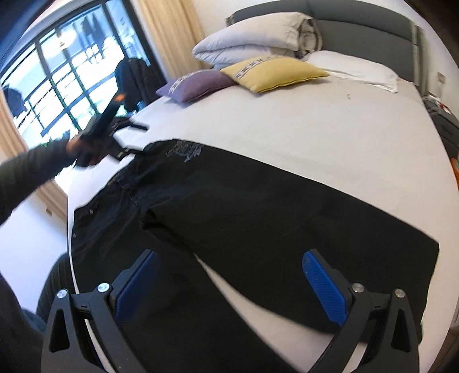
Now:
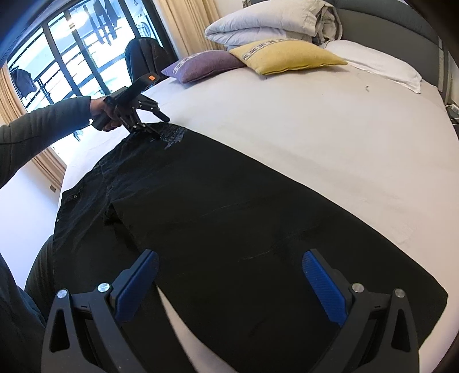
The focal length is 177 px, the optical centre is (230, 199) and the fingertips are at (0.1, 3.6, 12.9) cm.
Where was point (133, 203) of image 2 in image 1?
[174, 206]
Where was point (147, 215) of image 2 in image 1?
[191, 215]
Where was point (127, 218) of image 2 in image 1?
[171, 220]
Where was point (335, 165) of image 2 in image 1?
[333, 163]
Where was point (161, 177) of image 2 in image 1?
[190, 185]
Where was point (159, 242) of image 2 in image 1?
[201, 240]
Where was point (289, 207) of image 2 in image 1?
[305, 196]
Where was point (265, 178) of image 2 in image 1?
[281, 178]
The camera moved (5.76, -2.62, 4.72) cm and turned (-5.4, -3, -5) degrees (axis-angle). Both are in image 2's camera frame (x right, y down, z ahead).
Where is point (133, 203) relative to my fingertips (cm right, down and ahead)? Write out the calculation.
Match in image 1: (174, 206)
Lens distortion: too large to triangulate
Estimated depth ≈ 22.3 cm
Right of the camera ≈ -13.7 cm
Down from the camera ≈ 0.5 cm
From the fingertips = (right, down, depth) − fingertips = (-13.7, 0.5, 22.3) − (0.1, 3.6, 12.9) = (-13.8, -3.1, 9.4) cm
Between the fingers? no
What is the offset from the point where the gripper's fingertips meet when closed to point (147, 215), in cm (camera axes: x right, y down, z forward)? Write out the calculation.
Match in image 1: (191, 215)
Lens distortion: too large to triangulate
Estimated depth ≈ 20.5 cm
Right of the camera ≈ -10.5 cm
Down from the camera ≈ 2.0 cm
From the fingertips = (right, down, depth) − fingertips = (-10.5, 2.0, 20.5) − (0.1, 3.6, 12.9) = (-10.6, -1.6, 7.6) cm
Between the fingers? no
